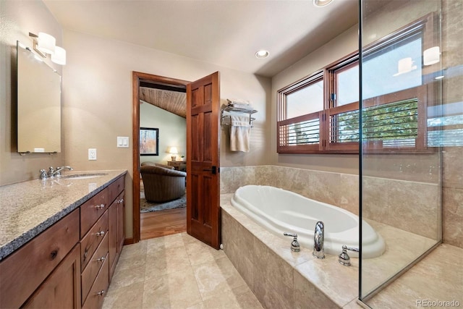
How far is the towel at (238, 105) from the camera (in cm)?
234.1
